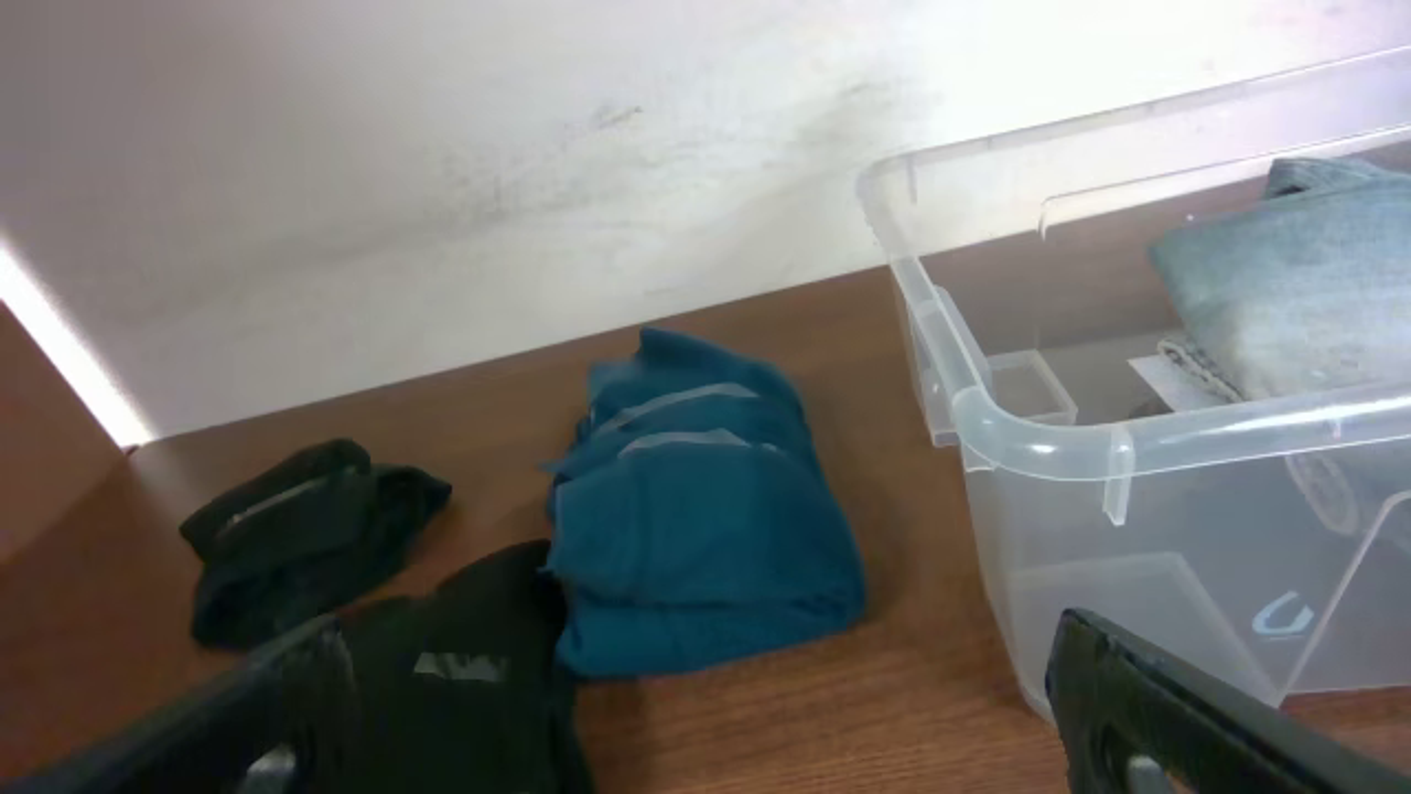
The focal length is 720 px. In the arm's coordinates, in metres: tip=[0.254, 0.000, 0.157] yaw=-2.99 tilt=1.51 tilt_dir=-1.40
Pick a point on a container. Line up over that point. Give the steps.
Container: pixel (1207, 521)
Spot straight below the gripper: below the picture
Gap right in the picture ~ 0.115 m
Gap up in the picture ~ 0.076 m
Picture right, in the arm's axes = (cos(yaw), sin(yaw)) = (cos(-2.99), sin(-2.99)) = (-0.989, -0.151)
Picture up, in the arm's axes = (-sin(yaw), cos(yaw)) = (0.151, -0.989)
Move = gap right * picture right + gap up * picture up = 0.115 * (-0.989, -0.151) + 0.076 * (0.151, -0.989) = (-0.102, -0.093) m
Target = tip + move = (0.254, 0.000) + (-0.102, -0.093) = (0.152, -0.093) m
Distance to move = sqrt((-0.102)**2 + (-0.093)**2) = 0.138 m
Lined up before moving (within 0.02 m)? 0.138 >= 0.02, so no
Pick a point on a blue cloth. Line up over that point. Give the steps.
Blue cloth: pixel (702, 559)
Spot straight below the gripper: below the picture
Gap right in the picture ~ -0.028 m
Gap up in the picture ~ 0.142 m
Picture right, in the arm's axes = (cos(yaw), sin(yaw)) = (cos(-2.99), sin(-2.99)) = (-0.989, -0.151)
Picture up, in the arm's axes = (-sin(yaw), cos(yaw)) = (0.151, -0.989)
Move = gap right * picture right + gap up * picture up = -0.028 * (-0.989, -0.151) + 0.142 * (0.151, -0.989) = (0.049, -0.136) m
Target = tip + move = (0.254, 0.000) + (0.049, -0.136) = (0.303, -0.136) m
Distance to move = sqrt(0.049**2 + (-0.136)**2) = 0.145 m
Lined up before moving (within 0.02 m)? 0.145 >= 0.02, so no
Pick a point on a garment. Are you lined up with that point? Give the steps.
Garment: pixel (300, 539)
Spot straight below the gripper: below the picture
Gap right in the picture ~ -0.260 m
Gap up in the picture ~ 0.231 m
Picture right, in the arm's axes = (cos(yaw), sin(yaw)) = (cos(-2.99), sin(-2.99)) = (-0.989, -0.151)
Picture up, in the arm's axes = (-sin(yaw), cos(yaw)) = (0.151, -0.989)
Move = gap right * picture right + gap up * picture up = -0.260 * (-0.989, -0.151) + 0.231 * (0.151, -0.989) = (0.292, -0.189) m
Target = tip + move = (0.254, 0.000) + (0.292, -0.189) = (0.546, -0.189) m
Distance to move = sqrt(0.292**2 + (-0.189)**2) = 0.348 m
Lined up (within 0.02 m)? 0.348 >= 0.02, so no
